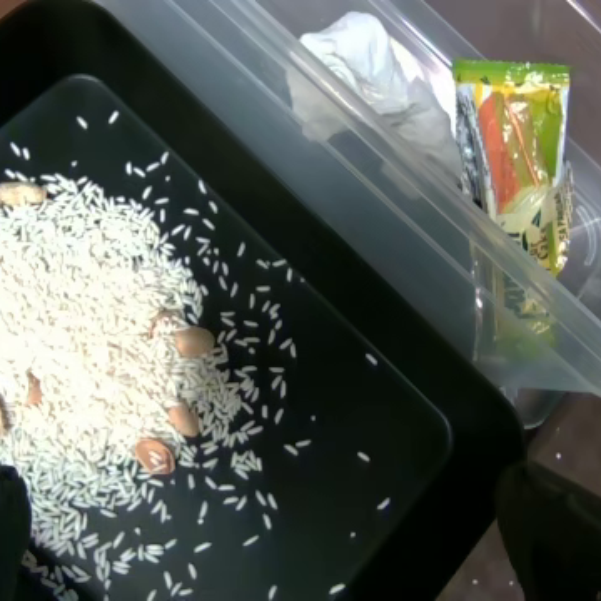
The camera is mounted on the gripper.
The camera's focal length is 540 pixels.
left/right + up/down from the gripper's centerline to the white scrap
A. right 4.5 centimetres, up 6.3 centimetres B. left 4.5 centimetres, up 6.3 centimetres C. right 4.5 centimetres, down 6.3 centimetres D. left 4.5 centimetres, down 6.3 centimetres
A
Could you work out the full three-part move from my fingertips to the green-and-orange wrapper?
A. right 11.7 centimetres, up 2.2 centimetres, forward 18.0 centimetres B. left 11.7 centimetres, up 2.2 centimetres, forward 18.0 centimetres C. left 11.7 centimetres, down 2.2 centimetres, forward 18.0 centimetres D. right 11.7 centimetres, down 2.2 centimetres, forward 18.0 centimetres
A
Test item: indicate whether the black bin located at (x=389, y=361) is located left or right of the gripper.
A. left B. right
B
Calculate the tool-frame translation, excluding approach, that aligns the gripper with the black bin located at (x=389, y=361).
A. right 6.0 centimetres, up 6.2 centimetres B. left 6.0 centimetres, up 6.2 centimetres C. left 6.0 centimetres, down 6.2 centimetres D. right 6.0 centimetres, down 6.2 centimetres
D
